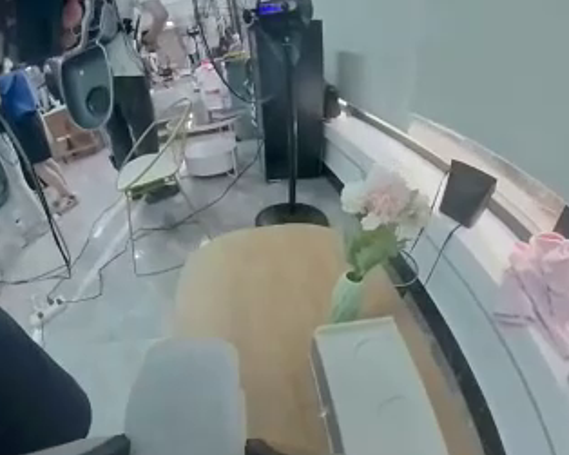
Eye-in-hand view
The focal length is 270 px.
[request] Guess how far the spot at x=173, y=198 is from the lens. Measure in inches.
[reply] Estimated at 81.3 in.
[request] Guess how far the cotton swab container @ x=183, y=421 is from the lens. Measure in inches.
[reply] Estimated at 3.2 in.
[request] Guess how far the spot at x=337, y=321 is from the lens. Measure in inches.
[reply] Estimated at 20.4 in.
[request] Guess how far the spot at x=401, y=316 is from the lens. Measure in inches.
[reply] Estimated at 23.2 in.
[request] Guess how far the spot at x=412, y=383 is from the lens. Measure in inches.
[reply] Estimated at 15.4 in.
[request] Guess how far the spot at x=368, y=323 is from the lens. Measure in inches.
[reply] Estimated at 18.6 in.
